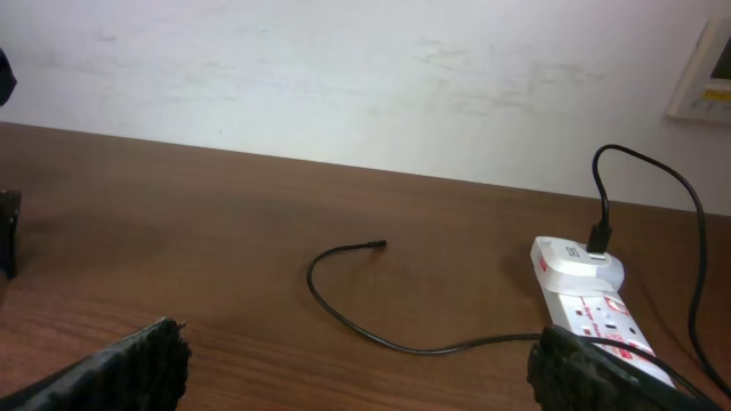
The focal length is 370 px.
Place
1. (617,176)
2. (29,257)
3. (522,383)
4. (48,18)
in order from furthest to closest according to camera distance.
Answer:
(48,18), (617,176), (29,257), (522,383)

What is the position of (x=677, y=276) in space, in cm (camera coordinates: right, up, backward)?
(36.4, -8.3, -42.4)

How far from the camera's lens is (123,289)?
13.65 inches

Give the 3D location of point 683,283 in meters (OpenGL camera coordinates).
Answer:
(0.360, -0.088, -0.411)

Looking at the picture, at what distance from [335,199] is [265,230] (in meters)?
0.121

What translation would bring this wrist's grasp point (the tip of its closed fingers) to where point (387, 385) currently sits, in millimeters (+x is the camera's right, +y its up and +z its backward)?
(19, -101, -183)

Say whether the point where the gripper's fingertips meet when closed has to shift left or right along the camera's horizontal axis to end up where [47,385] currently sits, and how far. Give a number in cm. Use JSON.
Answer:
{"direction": "left", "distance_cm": 5.1}

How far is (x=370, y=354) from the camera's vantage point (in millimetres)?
300

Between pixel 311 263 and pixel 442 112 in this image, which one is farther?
pixel 442 112

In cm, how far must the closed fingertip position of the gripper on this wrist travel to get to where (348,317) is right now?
24.8

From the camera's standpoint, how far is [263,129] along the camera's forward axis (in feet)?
2.086

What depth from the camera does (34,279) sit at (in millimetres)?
351

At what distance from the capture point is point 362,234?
1.496 ft

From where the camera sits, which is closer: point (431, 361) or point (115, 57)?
point (431, 361)

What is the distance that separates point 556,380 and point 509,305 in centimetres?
29.9

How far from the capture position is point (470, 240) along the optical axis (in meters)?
0.462

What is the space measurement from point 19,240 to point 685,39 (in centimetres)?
83.5

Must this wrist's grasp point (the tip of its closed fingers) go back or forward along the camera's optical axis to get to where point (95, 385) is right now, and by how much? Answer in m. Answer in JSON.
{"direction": "back", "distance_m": 0.030}

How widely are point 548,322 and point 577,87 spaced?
354 mm

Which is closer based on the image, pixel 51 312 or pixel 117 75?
pixel 51 312

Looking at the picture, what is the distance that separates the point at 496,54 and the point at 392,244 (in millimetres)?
313

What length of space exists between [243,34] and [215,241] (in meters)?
0.337

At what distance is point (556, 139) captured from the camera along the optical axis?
0.560m

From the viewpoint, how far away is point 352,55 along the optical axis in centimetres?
55.6

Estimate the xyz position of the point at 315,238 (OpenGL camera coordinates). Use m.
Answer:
(-0.056, -0.040, -0.444)

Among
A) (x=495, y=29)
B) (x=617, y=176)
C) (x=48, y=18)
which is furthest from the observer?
(x=48, y=18)

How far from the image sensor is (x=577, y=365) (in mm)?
78
